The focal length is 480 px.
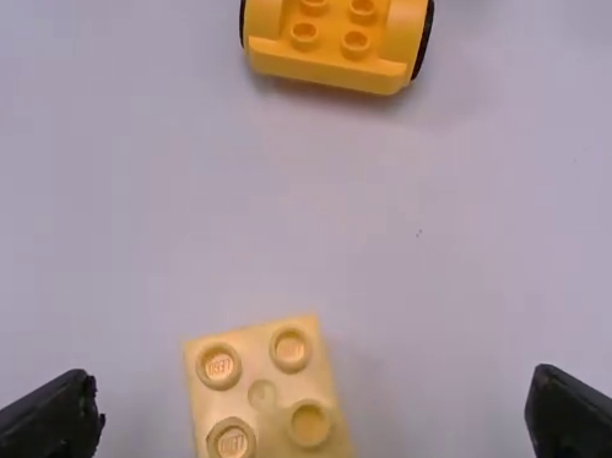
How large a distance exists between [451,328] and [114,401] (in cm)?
9.0

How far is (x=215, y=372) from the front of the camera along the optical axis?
105 millimetres

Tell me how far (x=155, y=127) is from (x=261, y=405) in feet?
0.320

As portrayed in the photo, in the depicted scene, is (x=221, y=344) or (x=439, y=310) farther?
(x=439, y=310)

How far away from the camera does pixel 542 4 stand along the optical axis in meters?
0.190

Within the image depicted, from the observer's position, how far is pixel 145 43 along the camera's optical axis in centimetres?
17.2

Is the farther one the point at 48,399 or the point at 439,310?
the point at 439,310

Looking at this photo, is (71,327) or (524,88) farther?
(524,88)

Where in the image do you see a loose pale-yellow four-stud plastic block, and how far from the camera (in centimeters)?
(271,424), 10.1 centimeters

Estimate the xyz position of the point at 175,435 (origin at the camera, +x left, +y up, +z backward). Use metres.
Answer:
(0.032, -0.050, -0.118)

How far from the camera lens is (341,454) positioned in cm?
10.0

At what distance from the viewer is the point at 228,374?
105mm

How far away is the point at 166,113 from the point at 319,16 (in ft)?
0.194

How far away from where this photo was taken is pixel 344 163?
153 mm

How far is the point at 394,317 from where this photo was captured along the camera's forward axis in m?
0.132

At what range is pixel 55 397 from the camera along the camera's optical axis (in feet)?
0.268

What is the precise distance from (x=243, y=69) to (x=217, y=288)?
8.1 cm

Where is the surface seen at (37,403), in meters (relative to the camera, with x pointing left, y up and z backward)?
(0.043, -0.028, -0.078)
